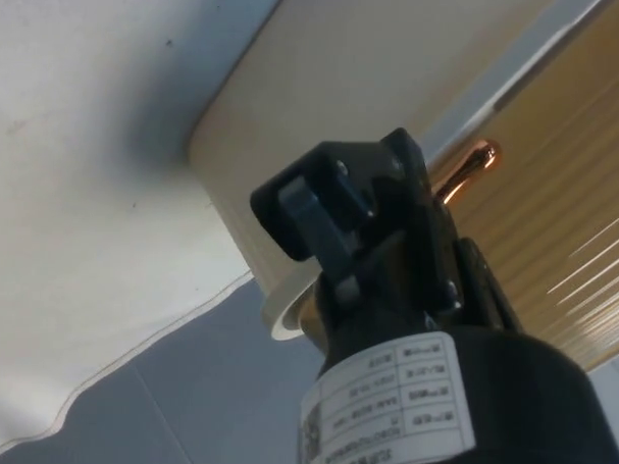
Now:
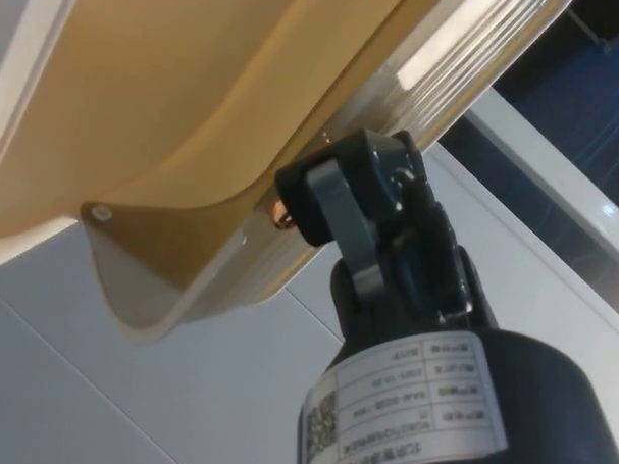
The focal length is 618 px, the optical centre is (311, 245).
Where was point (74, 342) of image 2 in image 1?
[207, 455]
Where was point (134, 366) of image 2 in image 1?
out of view
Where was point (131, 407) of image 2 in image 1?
out of view
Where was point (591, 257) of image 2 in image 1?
out of view
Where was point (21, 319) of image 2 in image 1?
[166, 421]
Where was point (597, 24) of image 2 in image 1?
out of view
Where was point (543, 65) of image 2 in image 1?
out of view
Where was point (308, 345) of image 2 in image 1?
out of view
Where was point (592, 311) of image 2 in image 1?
out of view
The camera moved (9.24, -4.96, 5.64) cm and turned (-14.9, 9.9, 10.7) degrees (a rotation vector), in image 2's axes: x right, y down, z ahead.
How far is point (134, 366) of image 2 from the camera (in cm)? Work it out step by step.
Match in image 1: out of view, so can't triangulate
Estimated depth: about 130.8 cm
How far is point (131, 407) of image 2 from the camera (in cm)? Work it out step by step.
Match in image 1: out of view, so can't triangulate
Estimated depth: about 131.0 cm
